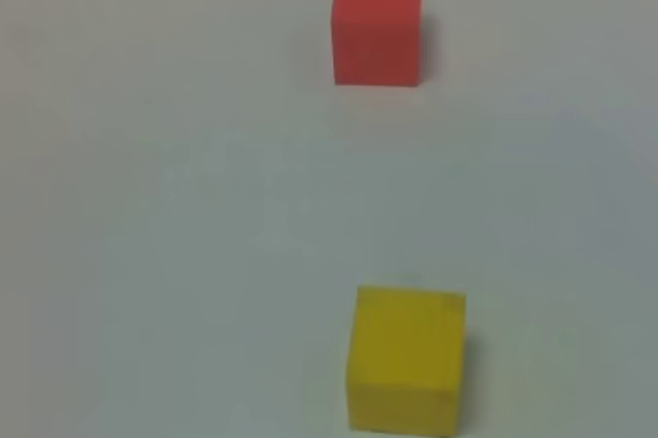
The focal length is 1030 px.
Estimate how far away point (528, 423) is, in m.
0.39
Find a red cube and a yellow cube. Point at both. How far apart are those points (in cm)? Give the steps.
Red cube: pixel (375, 23), depth ≈ 46.6 cm
Yellow cube: pixel (407, 361), depth ≈ 36.1 cm
Offset in the image plane ≈ 14.7 cm
Depth offset = 46.6 - 36.1 = 10.5 cm
Straight-line distance = √(offset in the image plane² + depth offset²) = √(14.7² + 10.5²) = 18.1 cm
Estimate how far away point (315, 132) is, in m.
0.48
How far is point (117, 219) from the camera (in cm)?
45.5
